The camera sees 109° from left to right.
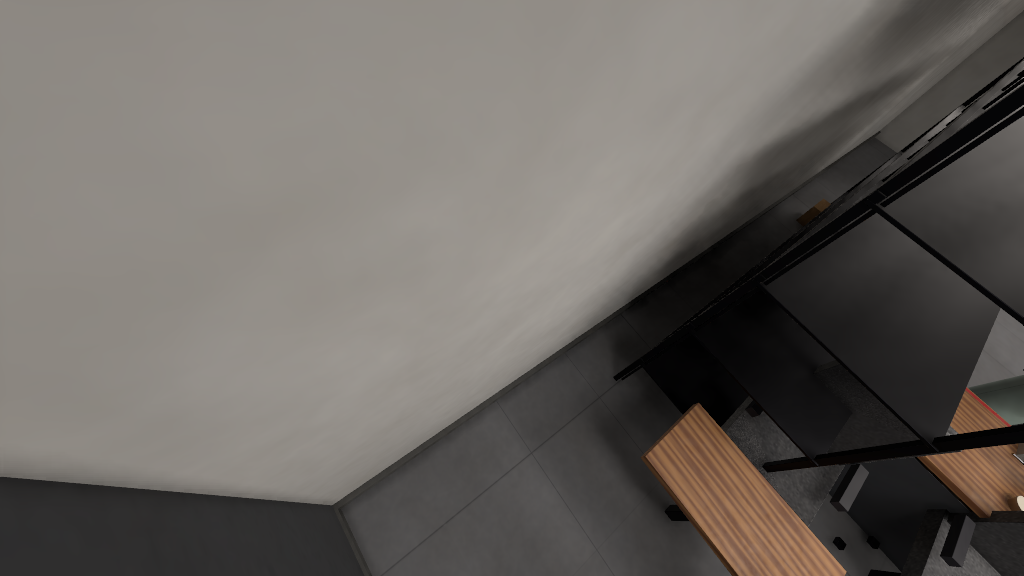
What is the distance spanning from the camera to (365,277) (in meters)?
0.506

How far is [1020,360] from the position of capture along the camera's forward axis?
11.678 ft

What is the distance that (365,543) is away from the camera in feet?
6.047

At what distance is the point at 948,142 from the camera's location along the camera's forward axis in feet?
3.085

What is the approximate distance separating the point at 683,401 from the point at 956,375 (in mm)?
1090

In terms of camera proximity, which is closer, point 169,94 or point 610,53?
point 169,94

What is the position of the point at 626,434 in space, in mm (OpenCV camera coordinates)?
(742, 949, 2398)

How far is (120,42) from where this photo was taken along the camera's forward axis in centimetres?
20.1

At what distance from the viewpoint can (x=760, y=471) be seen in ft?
6.090

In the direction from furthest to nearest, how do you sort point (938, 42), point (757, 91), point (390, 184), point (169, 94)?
point (938, 42) > point (757, 91) > point (390, 184) > point (169, 94)

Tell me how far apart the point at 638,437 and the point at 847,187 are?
4511mm

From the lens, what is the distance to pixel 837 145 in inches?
125.72

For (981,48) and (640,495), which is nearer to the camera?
(640,495)

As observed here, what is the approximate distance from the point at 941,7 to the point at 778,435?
6.386 feet

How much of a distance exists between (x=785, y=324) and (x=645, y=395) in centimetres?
96.2

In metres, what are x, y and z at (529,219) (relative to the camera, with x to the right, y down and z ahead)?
(0.032, -0.125, 0.674)

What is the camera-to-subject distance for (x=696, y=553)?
2.125 m

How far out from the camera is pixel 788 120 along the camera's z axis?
1317mm

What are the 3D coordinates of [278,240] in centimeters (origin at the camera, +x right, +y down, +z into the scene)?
(-23.2, -4.7, 36.8)

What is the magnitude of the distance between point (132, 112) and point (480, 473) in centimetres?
221.3

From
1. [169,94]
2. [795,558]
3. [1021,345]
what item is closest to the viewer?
[169,94]

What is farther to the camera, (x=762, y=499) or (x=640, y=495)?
(x=640, y=495)

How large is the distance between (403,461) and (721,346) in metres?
1.747
